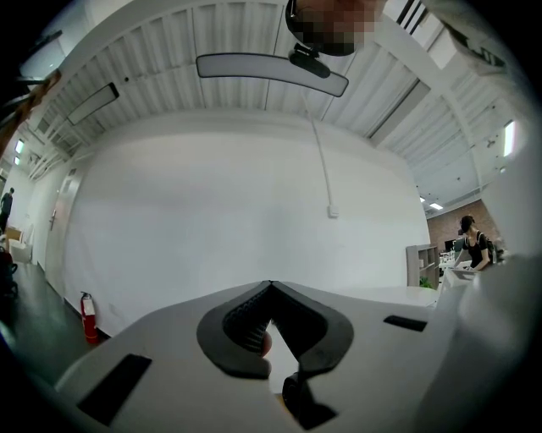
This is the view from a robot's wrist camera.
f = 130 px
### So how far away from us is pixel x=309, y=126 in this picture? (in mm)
1251 mm

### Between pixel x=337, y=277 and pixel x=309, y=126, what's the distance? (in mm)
1552 mm

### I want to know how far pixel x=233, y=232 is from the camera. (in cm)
80.2 cm

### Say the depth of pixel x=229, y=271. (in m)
0.732 m

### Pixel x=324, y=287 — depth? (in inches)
30.4 in

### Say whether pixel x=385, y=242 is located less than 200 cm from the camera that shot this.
yes

